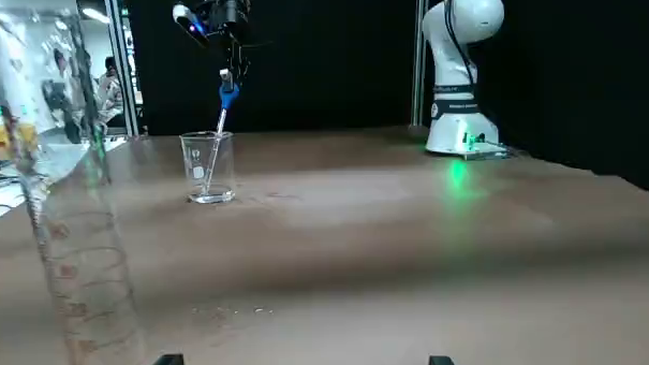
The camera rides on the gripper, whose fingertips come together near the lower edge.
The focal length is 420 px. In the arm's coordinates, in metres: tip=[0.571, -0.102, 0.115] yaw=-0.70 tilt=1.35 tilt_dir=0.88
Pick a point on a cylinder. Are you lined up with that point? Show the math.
Cylinder: pixel (69, 245)
Spot straight below the gripper: below the picture
Offset right in the picture ≈ -0.086 m
Offset up in the picture ≈ 0.009 m
Picture right, in the arm's axes = (cos(yaw), sin(yaw)) = (cos(-0.70), sin(-0.70)) = (0.765, -0.644)
Picture up, in the arm's axes = (-sin(yaw), cos(yaw)) = (0.644, 0.765)
Move = offset right × picture right + offset up × picture up = -0.086 × (0.765, -0.644) + 0.009 × (0.644, 0.765) = (-0.060, 0.062) m
New position = tip + move = (0.571, -0.102) + (-0.060, 0.062) = (0.511, -0.040) m
Distance to move = √((-0.060)² + 0.062²) = 0.086 m
Lined up (within 0.02 m)? 0.086 ≥ 0.02, so no
